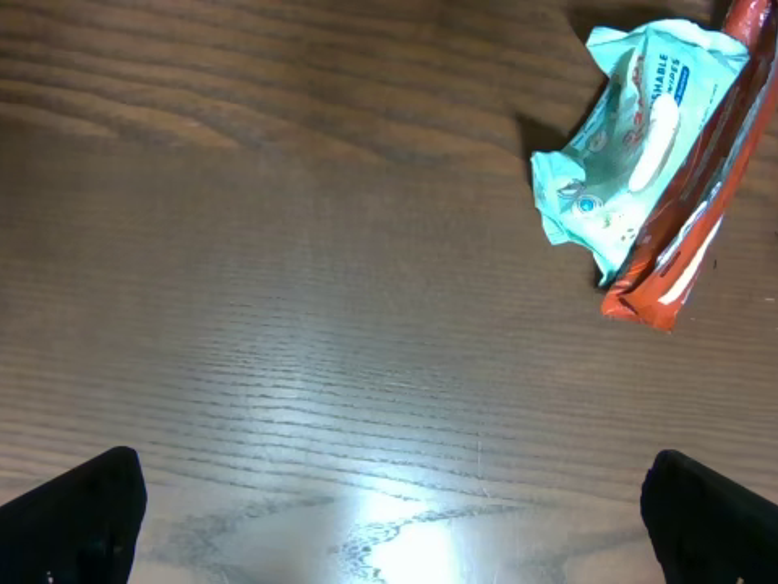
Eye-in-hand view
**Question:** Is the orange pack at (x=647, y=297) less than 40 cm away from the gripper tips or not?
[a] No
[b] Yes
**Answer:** [b] Yes

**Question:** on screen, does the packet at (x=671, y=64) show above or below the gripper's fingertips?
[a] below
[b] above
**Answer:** [b] above

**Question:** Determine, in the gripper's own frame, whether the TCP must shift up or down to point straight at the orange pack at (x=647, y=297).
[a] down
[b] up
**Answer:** [a] down

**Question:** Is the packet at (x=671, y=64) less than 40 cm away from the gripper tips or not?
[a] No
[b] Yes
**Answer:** [b] Yes

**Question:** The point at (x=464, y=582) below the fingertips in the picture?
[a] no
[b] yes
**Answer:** [b] yes

